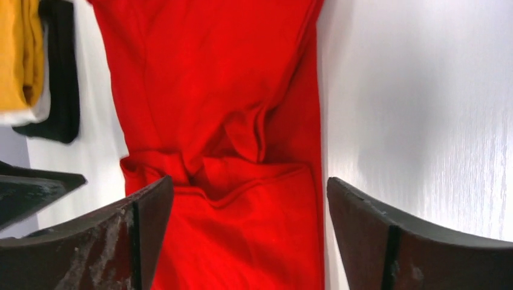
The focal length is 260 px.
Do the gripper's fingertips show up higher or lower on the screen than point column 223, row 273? higher
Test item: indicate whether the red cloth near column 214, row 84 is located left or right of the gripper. left
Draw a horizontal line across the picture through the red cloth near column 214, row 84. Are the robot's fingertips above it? no
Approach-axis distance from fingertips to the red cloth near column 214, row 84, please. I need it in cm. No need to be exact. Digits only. 11
